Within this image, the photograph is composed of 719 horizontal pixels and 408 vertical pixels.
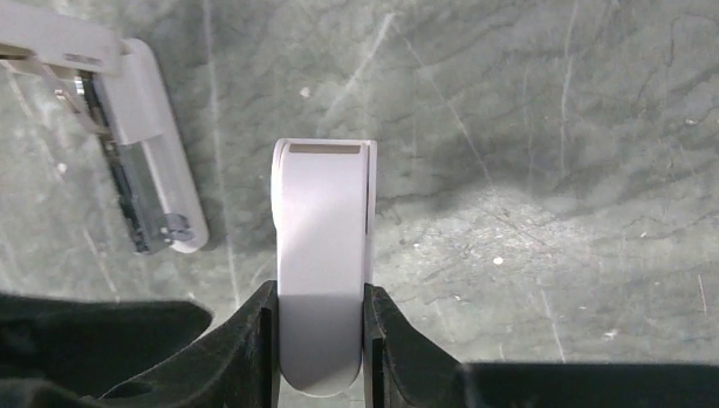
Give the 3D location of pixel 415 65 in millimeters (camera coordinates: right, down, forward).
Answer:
(18, -46, 172)

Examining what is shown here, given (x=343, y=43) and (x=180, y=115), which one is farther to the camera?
(x=180, y=115)

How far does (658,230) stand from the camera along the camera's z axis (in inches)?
5.98

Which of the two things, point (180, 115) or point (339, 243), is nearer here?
point (339, 243)

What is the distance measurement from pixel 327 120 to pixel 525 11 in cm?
8.1

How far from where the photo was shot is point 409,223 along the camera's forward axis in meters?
0.196

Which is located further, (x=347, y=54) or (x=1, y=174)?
(x=1, y=174)

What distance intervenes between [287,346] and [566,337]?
0.105 m

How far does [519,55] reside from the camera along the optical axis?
154mm

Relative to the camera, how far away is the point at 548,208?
166 millimetres

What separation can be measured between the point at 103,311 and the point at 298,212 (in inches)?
3.77

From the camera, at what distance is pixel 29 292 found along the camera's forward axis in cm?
42.1

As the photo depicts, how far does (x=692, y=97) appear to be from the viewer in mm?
136

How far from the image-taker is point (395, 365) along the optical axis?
0.083 m

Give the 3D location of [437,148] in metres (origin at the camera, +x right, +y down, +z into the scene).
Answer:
(0.027, -0.019, 0.179)

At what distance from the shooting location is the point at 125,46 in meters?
0.225

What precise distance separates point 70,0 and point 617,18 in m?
0.244
